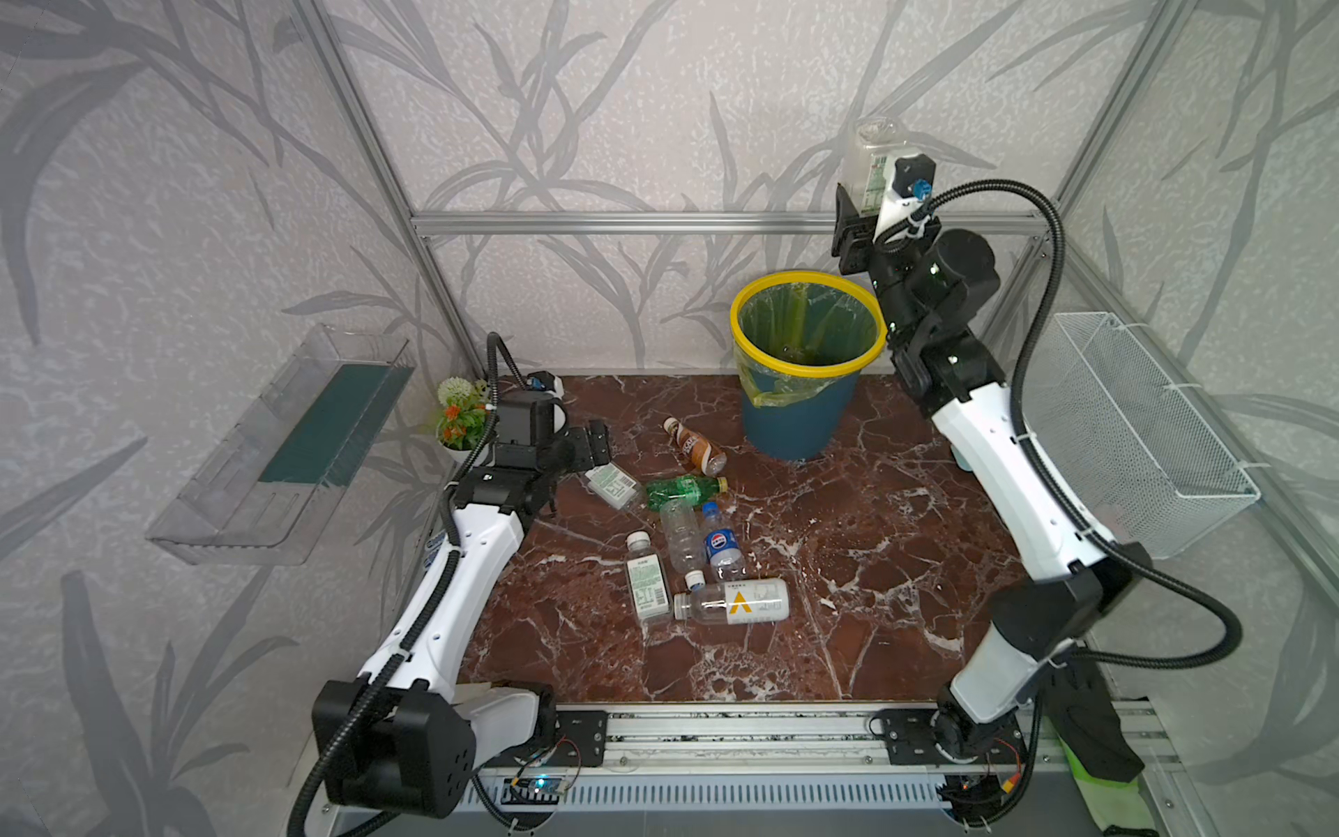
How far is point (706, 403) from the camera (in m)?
1.181
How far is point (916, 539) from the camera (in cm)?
96.7
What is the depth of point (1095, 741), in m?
0.739
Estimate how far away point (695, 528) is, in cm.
93.1
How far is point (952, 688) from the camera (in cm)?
65.9
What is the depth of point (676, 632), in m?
0.854
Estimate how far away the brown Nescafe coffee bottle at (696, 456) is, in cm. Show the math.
True size ≈ 13.7 cm
Edges: (669, 437), (722, 474)
Size in the image = sqrt((722 - 669)^2 + (474 - 437)^2) = 65 px
Focal length ≈ 510 px
Depth = focal length * true size / size in the image = 510 * 13.7 / 65 = 107.5 cm
